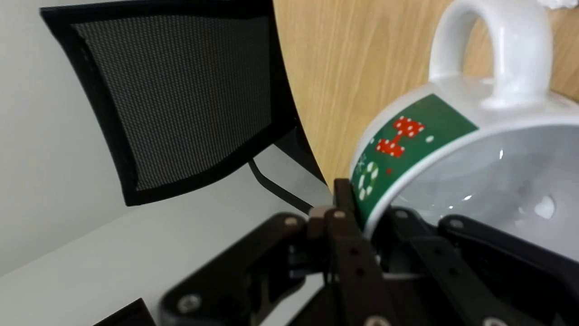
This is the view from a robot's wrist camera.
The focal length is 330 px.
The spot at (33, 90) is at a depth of 921 mm.
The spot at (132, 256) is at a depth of 1162 mm.
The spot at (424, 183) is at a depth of 169 mm.
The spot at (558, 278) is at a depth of 93 mm.
